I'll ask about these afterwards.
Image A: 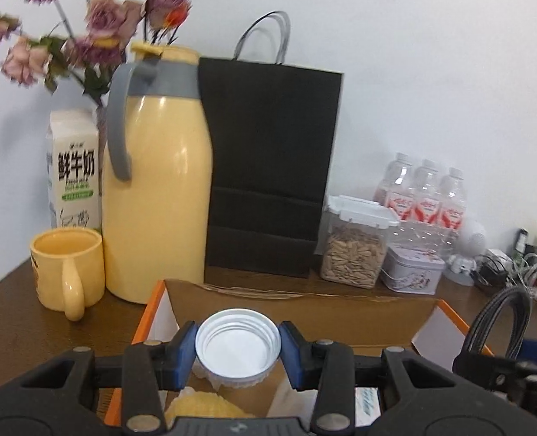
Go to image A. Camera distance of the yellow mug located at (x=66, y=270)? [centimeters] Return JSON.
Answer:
{"result_cm": 28.9}
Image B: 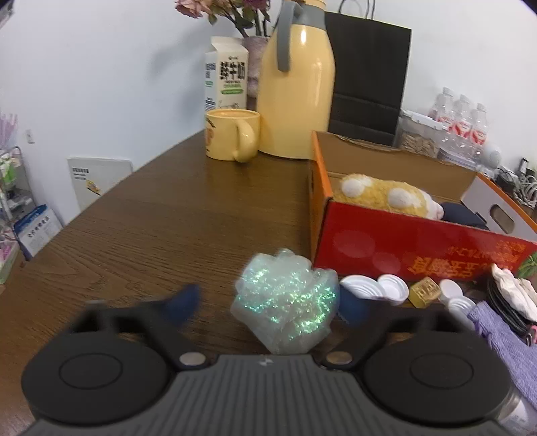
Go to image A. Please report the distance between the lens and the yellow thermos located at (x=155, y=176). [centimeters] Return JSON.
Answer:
{"result_cm": 33.4}
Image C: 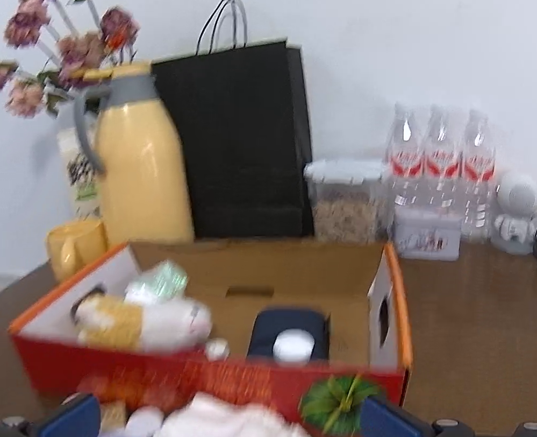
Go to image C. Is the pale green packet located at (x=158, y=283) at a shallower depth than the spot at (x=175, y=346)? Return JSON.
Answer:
{"result": false}
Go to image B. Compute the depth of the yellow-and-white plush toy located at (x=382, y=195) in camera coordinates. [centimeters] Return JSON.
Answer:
{"result_cm": 21.3}
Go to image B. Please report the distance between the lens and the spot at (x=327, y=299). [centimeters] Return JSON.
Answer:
{"result_cm": 12.6}
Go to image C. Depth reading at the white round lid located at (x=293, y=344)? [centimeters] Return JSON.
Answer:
{"result_cm": 29.0}
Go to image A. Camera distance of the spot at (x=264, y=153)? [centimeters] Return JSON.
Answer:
{"result_cm": 47.6}
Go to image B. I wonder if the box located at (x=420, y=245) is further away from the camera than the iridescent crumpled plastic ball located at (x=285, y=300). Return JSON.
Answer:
{"result": true}
